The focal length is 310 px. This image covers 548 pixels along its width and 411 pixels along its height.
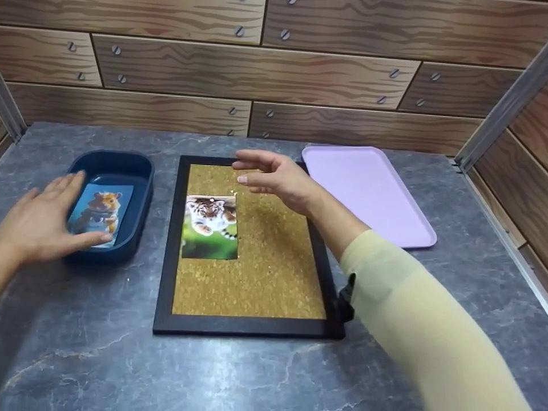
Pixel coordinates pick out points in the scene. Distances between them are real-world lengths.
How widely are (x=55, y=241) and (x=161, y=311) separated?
7.46 inches

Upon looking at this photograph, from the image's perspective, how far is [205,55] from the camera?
2.123ft

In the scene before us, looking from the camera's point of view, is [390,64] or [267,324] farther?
[390,64]

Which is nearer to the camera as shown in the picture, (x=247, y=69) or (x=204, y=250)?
(x=204, y=250)

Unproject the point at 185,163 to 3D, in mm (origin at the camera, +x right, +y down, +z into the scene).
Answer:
(-203, -96, 687)

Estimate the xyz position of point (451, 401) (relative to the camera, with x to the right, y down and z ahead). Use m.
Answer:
(0.167, 0.188, 0.329)

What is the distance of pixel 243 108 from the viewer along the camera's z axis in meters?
0.753

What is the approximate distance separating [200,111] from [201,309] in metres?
0.485

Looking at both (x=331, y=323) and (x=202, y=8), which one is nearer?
(x=331, y=323)

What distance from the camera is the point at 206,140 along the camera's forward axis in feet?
2.554

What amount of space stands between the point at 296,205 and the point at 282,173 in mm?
55

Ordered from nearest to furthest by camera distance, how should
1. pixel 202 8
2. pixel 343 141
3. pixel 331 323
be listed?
pixel 331 323 → pixel 202 8 → pixel 343 141

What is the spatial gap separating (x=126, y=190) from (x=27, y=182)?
21.6 cm

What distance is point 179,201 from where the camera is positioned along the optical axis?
61.8 centimetres

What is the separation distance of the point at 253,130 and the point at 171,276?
451 mm

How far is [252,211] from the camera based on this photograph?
641 millimetres

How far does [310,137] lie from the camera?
2.759ft

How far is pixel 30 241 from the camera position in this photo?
1.209ft

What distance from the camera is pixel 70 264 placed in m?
0.499

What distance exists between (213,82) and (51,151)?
1.362 feet

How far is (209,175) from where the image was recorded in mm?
684

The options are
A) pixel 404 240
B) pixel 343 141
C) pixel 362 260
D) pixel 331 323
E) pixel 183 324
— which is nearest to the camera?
pixel 362 260

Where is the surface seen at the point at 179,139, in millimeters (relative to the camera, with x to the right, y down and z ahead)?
(-240, -168, 763)
